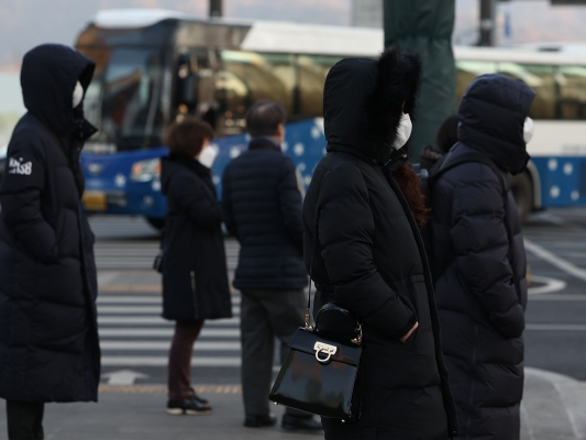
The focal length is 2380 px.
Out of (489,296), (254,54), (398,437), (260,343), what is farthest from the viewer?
(254,54)

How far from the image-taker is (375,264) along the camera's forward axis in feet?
23.0

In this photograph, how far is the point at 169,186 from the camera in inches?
532

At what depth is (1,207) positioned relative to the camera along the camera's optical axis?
9.89 meters

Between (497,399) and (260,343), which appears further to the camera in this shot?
(260,343)

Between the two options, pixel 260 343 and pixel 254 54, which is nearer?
pixel 260 343

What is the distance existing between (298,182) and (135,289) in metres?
12.9

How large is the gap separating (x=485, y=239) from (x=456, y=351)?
0.52 metres

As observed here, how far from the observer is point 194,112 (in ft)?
122

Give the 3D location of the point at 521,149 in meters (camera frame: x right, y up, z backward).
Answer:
(0.91, 0.28, -9.42)

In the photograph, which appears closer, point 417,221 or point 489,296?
point 417,221

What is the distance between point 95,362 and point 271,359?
249cm

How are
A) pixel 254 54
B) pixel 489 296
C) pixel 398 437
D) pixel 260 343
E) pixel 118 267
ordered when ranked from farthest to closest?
pixel 254 54 → pixel 118 267 → pixel 260 343 → pixel 489 296 → pixel 398 437

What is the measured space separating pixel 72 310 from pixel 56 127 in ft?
2.56

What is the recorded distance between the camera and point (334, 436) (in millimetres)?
7027

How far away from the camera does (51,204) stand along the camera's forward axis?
9.89 meters

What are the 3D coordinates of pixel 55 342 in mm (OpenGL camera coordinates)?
(-988, -510, -9890)

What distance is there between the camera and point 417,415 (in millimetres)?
6981

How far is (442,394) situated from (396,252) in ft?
1.63

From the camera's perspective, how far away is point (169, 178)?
13.6 metres

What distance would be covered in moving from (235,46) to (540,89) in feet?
27.0

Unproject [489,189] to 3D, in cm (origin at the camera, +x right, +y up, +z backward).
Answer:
(75, 12, -909)

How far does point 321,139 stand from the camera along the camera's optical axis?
130ft
